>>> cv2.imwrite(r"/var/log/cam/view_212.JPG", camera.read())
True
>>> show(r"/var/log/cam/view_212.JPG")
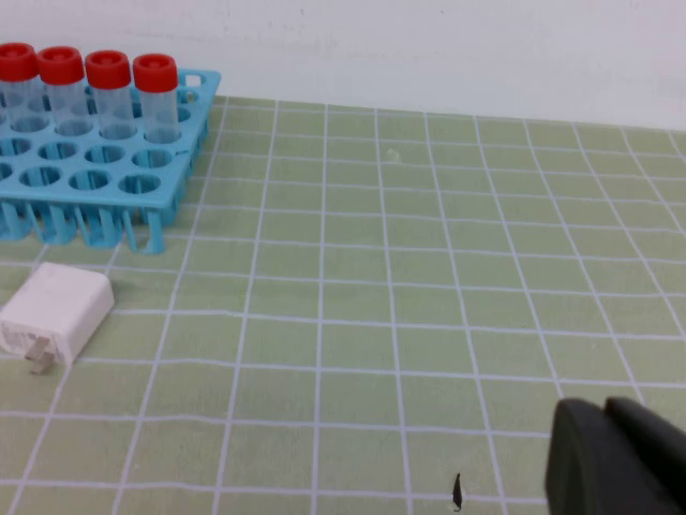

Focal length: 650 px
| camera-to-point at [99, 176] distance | 0.466 m |
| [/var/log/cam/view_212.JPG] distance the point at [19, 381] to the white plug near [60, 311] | 0.045 m |
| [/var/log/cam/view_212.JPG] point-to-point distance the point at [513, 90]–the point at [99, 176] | 0.418 m |
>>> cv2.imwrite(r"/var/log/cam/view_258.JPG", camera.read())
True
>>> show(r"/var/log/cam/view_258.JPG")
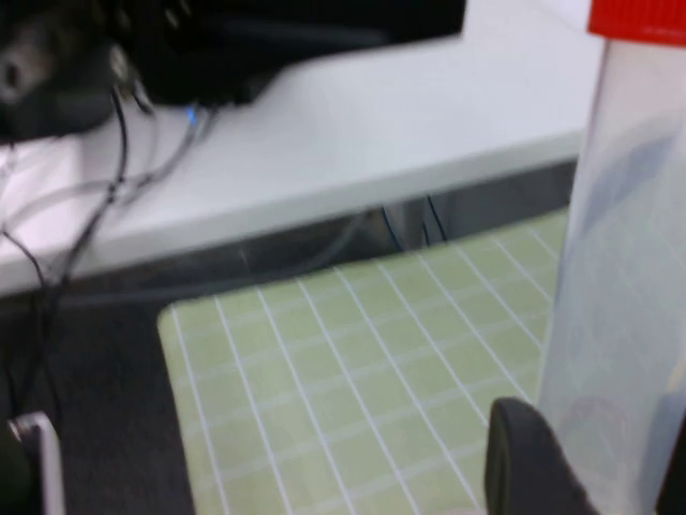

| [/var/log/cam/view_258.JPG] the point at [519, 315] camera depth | 0.580 m |
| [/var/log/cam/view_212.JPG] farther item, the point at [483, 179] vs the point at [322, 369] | The point at [483, 179] |
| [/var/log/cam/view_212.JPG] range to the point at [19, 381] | 0.375 m |
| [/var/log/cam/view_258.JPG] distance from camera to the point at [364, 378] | 0.535 m |
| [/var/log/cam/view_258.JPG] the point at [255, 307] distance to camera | 0.604 m |
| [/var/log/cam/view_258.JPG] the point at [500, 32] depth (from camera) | 0.822 m |
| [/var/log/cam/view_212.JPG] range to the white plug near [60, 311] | 0.381 m |
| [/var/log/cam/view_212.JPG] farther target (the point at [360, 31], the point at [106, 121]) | The point at [360, 31] |
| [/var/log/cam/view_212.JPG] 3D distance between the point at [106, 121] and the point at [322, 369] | 0.255 m |
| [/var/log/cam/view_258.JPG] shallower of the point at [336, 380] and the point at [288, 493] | The point at [288, 493] |
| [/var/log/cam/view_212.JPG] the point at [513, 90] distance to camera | 0.663 m |
